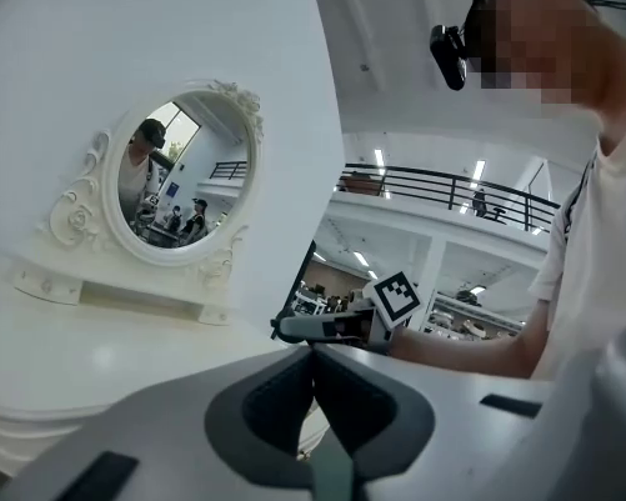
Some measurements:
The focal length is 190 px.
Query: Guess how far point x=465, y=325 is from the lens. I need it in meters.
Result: ~2.178 meters
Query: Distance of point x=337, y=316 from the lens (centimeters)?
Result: ~23.4 centimeters
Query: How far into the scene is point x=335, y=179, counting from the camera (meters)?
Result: ~1.419 meters
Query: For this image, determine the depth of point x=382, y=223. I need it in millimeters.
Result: ~3075 millimeters
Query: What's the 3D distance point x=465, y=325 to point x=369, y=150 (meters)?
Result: ~4.576 meters
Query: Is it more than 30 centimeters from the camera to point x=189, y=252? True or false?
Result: True
